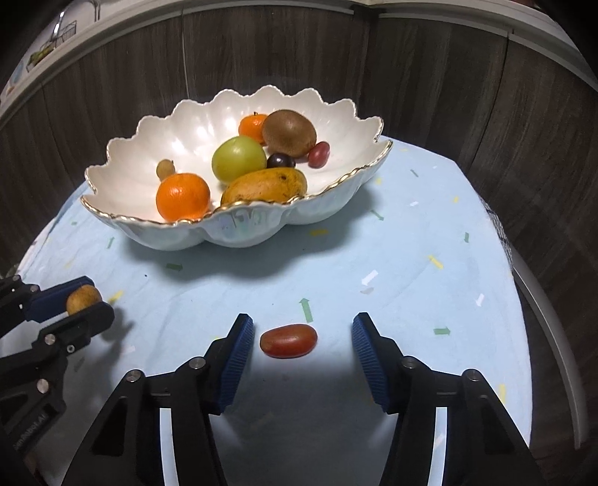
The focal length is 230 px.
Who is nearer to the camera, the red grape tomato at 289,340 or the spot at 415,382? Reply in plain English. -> The spot at 415,382 is nearer.
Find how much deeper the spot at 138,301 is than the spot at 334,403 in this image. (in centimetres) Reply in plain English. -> Estimated 3.1 cm.
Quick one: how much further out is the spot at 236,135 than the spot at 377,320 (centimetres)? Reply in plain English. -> 13.7 cm farther.
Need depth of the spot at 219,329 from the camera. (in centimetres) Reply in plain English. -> Close to 12.5 cm.
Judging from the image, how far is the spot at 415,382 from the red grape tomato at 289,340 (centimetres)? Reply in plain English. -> 6.6 cm or so.
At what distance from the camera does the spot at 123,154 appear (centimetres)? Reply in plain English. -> 17.5 cm, roughly.
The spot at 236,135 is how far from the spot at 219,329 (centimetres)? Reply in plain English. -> That's roughly 25.4 cm.
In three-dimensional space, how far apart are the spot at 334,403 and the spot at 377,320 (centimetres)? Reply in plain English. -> My estimate is 5.7 cm.
